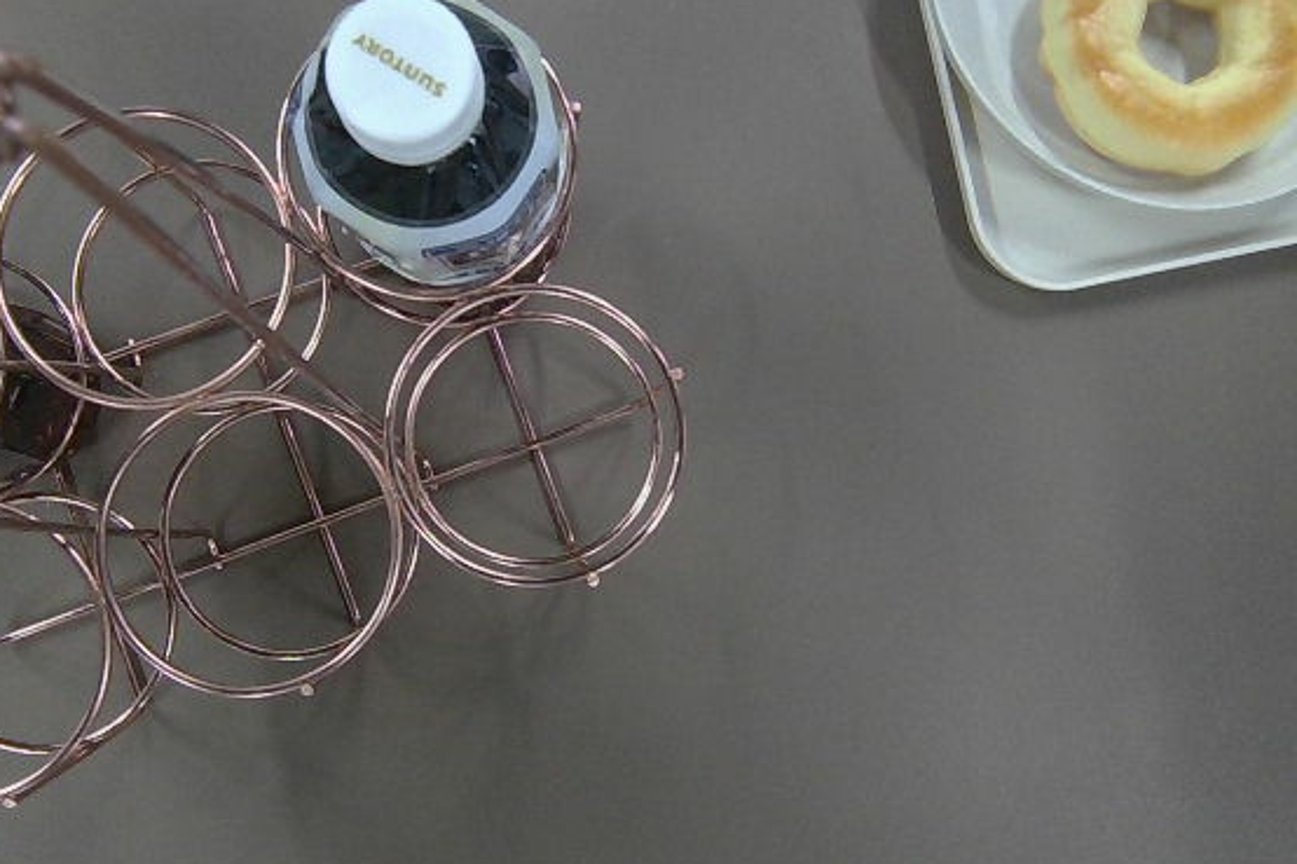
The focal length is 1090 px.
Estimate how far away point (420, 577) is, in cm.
42.3
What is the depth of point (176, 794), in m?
0.417
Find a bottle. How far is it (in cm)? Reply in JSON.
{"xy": [424, 127], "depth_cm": 21.3}
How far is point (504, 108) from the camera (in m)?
0.242
